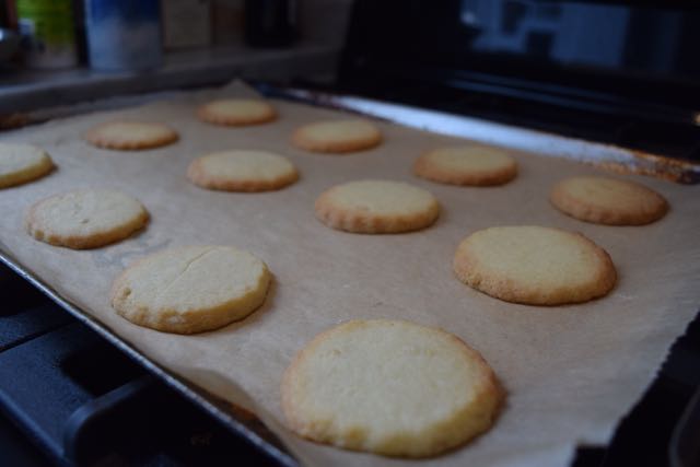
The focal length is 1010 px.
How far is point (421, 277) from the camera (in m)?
0.386
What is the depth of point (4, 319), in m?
0.351
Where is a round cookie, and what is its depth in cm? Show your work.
Position in the image: (391, 389)
Endpoints: (283, 385), (502, 394)
Apparent span = sqrt((502 - 283)^2 + (394 - 385)^2) = 219 px
Actual span: about 6.4 cm
Distance = focal length * actual span / apparent span = 1010 * 6.4 / 219 = 29.5 cm
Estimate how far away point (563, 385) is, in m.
0.307
